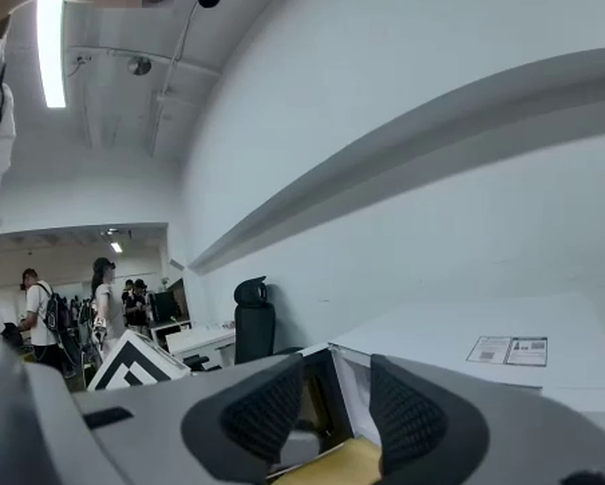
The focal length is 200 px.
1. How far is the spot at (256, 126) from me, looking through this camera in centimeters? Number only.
106.1
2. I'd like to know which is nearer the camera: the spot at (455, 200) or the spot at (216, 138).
spot at (455, 200)
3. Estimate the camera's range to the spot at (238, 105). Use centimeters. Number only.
126.2
